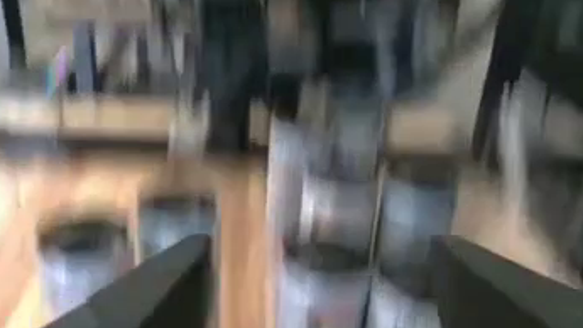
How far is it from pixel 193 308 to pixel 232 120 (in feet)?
2.188

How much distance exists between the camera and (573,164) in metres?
0.803

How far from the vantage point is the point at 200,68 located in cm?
55.0

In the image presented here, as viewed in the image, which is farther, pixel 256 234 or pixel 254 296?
pixel 256 234

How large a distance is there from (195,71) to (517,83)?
43.4 cm

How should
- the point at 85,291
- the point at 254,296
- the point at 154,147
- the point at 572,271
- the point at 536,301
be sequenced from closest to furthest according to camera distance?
the point at 536,301 → the point at 85,291 → the point at 254,296 → the point at 572,271 → the point at 154,147

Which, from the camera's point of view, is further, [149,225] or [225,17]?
[225,17]

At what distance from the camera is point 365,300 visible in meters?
0.322

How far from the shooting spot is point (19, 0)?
10.573 ft

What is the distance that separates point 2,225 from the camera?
0.588 m

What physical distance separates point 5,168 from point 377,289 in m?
0.568

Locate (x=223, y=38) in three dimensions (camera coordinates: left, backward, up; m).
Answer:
(0.067, -0.543, 0.125)

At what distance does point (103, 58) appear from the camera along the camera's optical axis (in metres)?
1.835

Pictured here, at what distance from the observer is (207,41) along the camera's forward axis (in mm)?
547

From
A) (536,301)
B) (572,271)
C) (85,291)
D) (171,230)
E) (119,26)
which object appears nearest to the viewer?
(536,301)

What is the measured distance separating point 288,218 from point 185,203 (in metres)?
0.160

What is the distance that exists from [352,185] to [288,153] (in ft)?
0.290

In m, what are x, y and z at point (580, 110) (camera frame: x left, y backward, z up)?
(-0.466, -0.889, 0.086)

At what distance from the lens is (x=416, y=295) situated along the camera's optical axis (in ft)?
1.010

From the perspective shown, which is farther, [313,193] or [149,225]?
[313,193]

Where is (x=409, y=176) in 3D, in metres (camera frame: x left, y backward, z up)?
(-0.091, -0.426, -0.010)

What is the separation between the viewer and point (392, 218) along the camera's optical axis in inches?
15.99

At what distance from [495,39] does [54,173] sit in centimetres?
59.4
